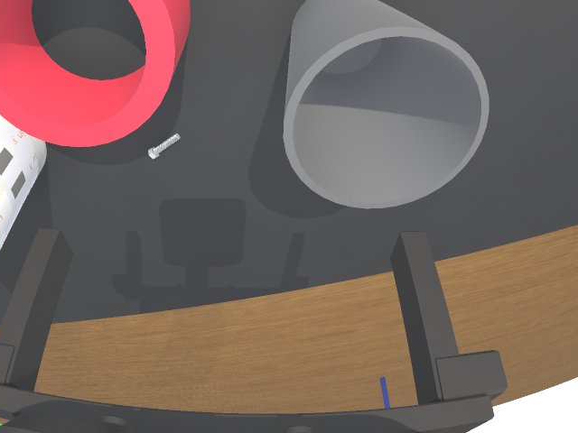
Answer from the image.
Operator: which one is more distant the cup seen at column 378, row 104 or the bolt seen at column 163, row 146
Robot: Of the cup seen at column 378, row 104 and the bolt seen at column 163, row 146, the one with the larger depth is the bolt.
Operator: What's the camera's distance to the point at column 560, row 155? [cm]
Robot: The range from the camera to the point at column 560, row 155 is 25.7 centimeters.
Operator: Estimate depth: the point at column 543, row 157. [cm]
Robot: Along the camera's viewing axis, the point at column 543, row 157 is 25.8 centimeters out.
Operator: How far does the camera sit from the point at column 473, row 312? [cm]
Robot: The point at column 473, row 312 lies at roughly 193.0 centimeters from the camera.
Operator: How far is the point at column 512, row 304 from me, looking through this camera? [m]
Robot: Seen from the camera, the point at column 512, row 304 lies at a depth of 1.927 meters.
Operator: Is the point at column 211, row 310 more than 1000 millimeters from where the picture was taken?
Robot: yes
